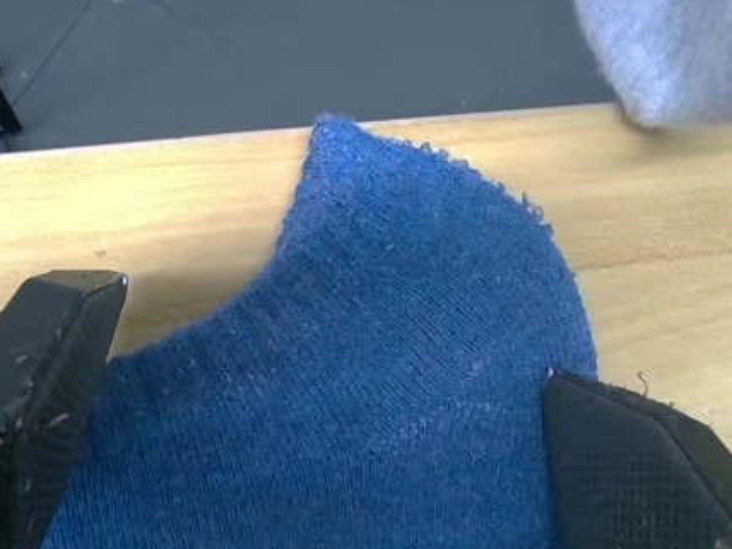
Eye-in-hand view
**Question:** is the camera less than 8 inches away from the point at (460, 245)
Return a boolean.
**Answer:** true

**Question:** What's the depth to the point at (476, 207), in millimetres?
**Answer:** approx. 121 millimetres

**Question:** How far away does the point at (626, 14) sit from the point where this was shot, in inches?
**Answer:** approx. 5.3 inches

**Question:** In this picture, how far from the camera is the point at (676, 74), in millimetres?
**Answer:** approx. 134 millimetres

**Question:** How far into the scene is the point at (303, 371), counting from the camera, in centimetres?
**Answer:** approx. 10.2 centimetres

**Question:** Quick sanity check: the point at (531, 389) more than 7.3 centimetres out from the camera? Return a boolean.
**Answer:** true

